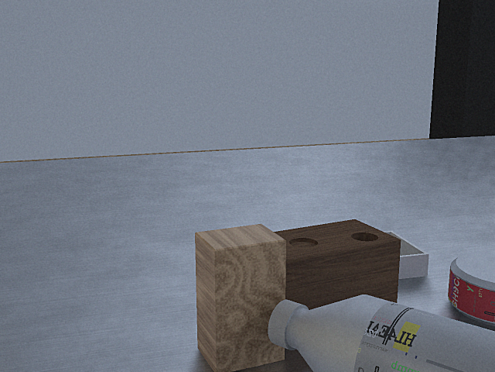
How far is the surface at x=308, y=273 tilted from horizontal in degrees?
roughly 90°
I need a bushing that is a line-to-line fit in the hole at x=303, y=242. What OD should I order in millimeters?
roughly 23 millimeters
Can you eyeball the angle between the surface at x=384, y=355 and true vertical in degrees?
roughly 34°
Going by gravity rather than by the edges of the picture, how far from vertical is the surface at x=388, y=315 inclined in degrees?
roughly 76°
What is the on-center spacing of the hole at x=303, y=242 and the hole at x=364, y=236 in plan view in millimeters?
roughly 52 millimeters
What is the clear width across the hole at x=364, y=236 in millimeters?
roughly 22 millimeters
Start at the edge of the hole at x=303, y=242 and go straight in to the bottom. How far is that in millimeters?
roughly 3 millimeters
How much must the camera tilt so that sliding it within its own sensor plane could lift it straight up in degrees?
roughly 14°
